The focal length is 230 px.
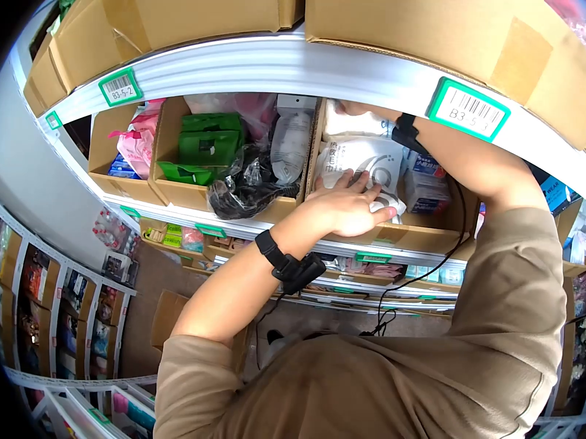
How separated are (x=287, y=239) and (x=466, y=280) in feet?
0.758

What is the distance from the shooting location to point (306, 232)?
28.0 centimetres

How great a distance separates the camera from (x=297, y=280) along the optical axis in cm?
32.6

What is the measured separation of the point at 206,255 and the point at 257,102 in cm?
51.4

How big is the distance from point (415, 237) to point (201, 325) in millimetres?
351

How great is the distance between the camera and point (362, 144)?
41.6 centimetres

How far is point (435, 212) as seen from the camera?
0.418 m

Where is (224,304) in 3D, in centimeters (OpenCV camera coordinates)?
(-8.5, 10.3, 25.4)

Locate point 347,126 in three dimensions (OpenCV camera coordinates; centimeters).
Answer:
(11.9, -21.1, 47.1)

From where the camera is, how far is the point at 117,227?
145.8 centimetres

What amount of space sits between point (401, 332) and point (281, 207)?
1505mm

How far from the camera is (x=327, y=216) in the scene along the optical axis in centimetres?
28.4

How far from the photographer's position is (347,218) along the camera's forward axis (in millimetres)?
293

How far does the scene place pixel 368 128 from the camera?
469 mm

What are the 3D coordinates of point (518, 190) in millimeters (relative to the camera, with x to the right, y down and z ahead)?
(226, -29, 139)

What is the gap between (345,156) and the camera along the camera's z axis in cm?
42.4

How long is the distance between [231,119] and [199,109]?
81 millimetres
